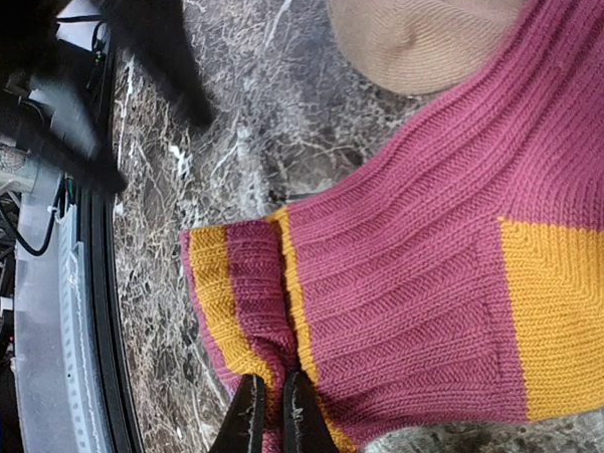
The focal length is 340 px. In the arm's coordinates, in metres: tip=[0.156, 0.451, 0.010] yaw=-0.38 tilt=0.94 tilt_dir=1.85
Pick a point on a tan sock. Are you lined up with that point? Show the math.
Tan sock: pixel (416, 30)
Going straight down, the gripper lands at: (294, 381)
Offset right in the picture: about 0.055 m
Offset up in the picture: about 0.095 m
Picture right, in the arm's axes = (cos(yaw), sin(yaw)) = (cos(-0.38), sin(-0.38)) = (0.929, -0.371)
Picture up, in the arm's axes = (-sin(yaw), cos(yaw)) = (0.371, 0.929)
Move = offset right * picture right + offset up * picture up = 0.055 * (0.929, -0.371) + 0.095 * (0.371, 0.929) = (0.086, 0.068) m
Target = tip + move = (0.156, 0.451) + (0.086, 0.068) = (0.242, 0.519) m
Length of the move = sqrt(0.086^2 + 0.068^2) = 0.110 m
Lined up (within 0.02 m)? 0.110 >= 0.02, so no
